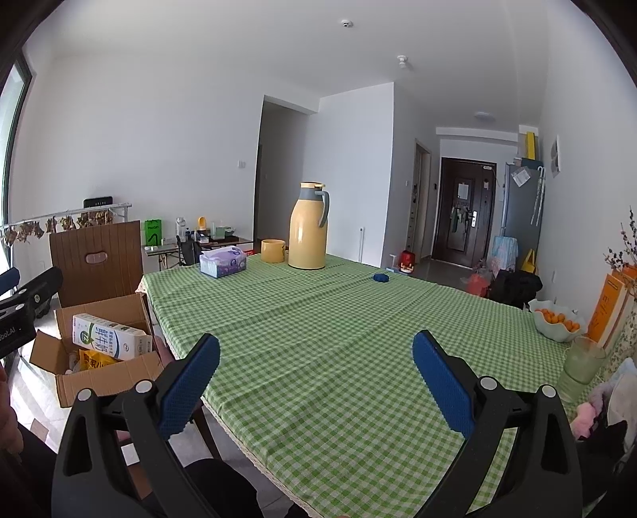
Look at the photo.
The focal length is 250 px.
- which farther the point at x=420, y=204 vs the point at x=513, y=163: The point at x=420, y=204
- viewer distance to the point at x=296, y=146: 13 feet
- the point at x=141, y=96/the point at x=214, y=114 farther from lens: The point at x=214, y=114
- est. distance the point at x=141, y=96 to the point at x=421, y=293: 10 feet
